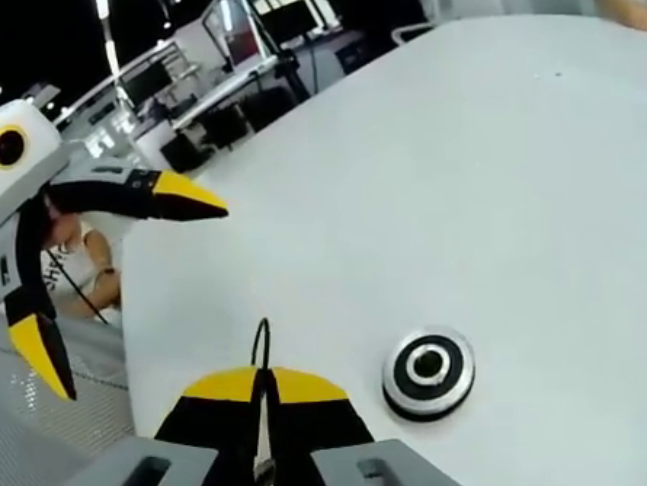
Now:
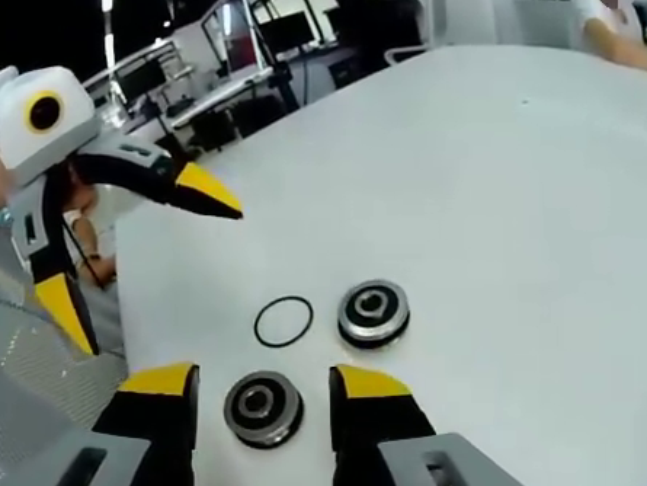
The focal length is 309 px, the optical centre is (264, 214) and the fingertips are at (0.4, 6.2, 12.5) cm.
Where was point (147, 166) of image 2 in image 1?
[122, 183]
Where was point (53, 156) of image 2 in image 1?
[24, 191]
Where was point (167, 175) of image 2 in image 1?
[144, 187]
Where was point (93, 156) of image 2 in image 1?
[68, 184]
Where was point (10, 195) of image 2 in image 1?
out of view
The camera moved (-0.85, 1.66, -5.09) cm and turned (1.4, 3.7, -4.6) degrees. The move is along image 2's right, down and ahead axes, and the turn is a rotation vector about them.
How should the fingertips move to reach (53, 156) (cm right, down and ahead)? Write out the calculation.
Same point in image 1: (24, 191)
Lens distortion: too large to triangulate
Depth by eye: about 17.4 cm
Right of the camera: about -14.5 cm
Down from the camera: about -4.0 cm
From the fingertips = (right, down, depth) - fingertips = (-14.5, -4.0, 17.4) - (0.4, 6.2, 12.5) = (-14.9, -10.2, 4.9) cm
If I closed now, would that point be between the fingertips? no
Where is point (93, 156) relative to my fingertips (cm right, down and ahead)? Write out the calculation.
Same point in image 1: (68, 184)
Lens distortion: too large to triangulate
Depth by eye: about 19.3 cm
Right of the camera: about -12.1 cm
Down from the camera: about -4.2 cm
From the fingertips = (right, down, depth) - fingertips = (-12.1, -4.2, 19.3) - (0.4, 6.2, 12.5) = (-12.5, -10.4, 6.8) cm
If I closed now, would that point be between the fingertips? no
